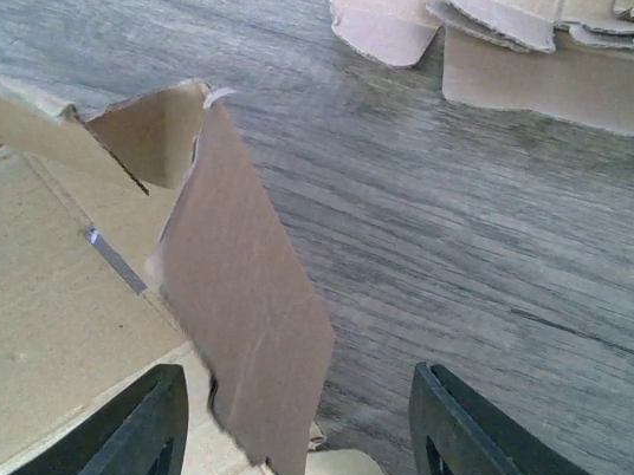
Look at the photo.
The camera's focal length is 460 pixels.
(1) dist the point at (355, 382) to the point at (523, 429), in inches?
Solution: Estimated: 4.7 in.
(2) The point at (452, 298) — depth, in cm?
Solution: Close to 18.9 cm.
